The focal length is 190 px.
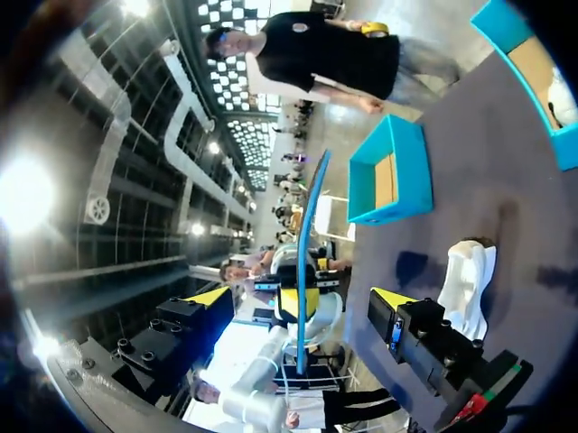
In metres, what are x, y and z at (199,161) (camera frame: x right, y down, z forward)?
(-4.014, -2.390, 6.406)

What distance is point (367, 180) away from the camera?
82.3cm

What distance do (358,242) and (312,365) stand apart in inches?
114.32

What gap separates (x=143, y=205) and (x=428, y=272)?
5.985 m

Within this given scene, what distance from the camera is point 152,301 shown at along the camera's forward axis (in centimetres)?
422.9

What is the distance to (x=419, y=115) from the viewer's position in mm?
1426

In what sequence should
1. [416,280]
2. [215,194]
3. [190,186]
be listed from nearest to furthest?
[416,280], [190,186], [215,194]

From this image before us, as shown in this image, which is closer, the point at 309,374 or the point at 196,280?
the point at 309,374

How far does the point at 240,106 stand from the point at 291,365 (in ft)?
27.782

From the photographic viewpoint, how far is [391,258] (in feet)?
2.143

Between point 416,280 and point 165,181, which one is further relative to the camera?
point 165,181

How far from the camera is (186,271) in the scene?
628.7cm

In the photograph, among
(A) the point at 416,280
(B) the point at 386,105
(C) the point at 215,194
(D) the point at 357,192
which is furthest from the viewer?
(C) the point at 215,194

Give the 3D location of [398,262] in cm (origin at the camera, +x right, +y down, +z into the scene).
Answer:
(34.3, 14.2, 60.1)

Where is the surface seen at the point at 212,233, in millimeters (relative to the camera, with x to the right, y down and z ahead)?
(-3767, 476, 7432)

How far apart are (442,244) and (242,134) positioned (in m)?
8.386

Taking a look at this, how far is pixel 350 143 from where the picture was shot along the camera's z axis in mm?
3359

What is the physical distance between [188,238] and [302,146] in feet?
19.498

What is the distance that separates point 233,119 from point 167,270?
6.619 m

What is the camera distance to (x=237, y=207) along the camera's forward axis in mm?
7773

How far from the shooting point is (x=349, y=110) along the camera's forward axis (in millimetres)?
3468

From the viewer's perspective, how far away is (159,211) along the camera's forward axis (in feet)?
15.622

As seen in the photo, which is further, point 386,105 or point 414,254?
point 386,105
